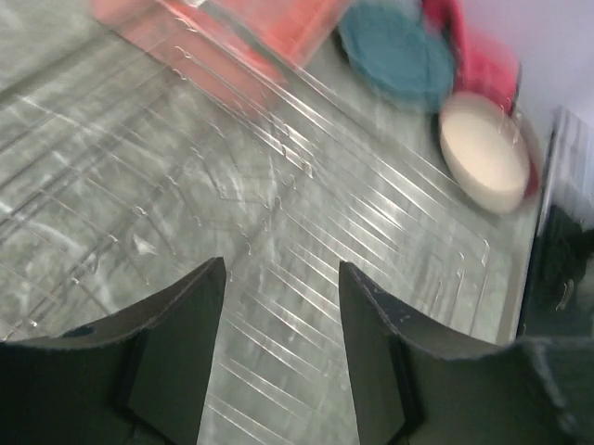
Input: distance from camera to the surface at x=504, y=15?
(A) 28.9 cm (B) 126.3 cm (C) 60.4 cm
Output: (C)
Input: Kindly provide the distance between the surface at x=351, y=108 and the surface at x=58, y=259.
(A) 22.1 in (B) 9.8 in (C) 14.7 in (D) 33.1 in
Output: (C)
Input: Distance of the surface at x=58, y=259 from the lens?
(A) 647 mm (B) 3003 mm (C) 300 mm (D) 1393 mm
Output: (C)
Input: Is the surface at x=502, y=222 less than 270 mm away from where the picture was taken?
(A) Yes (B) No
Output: (B)
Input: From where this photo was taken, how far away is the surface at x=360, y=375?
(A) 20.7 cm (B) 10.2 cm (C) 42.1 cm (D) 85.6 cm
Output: (B)
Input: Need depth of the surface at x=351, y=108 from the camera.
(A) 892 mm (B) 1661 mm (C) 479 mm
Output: (C)
